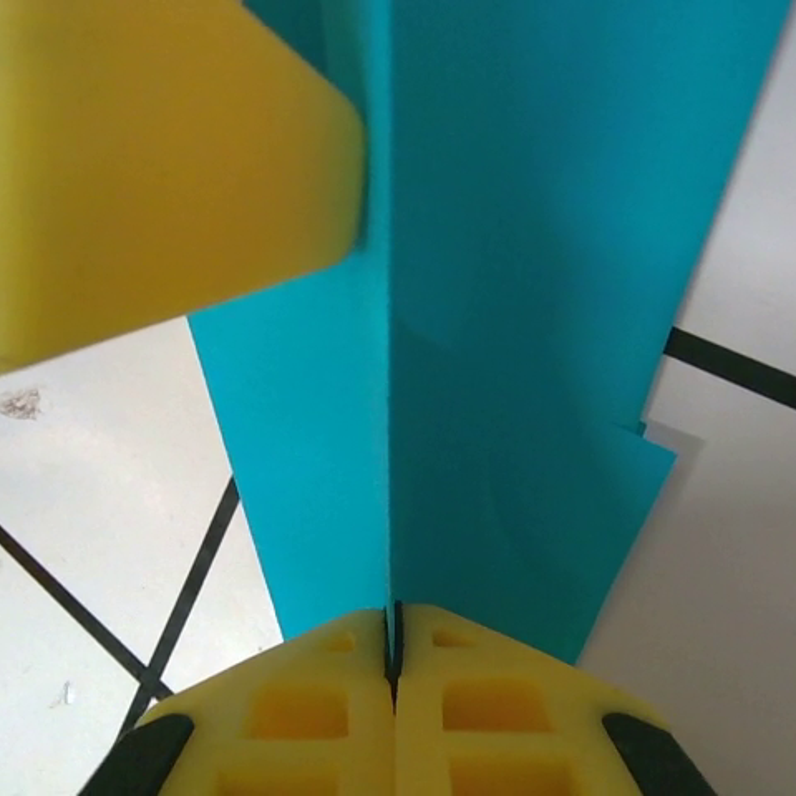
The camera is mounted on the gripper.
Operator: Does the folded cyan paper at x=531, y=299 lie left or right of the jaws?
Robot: Right.
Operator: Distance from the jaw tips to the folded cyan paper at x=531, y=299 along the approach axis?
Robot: 1 in.
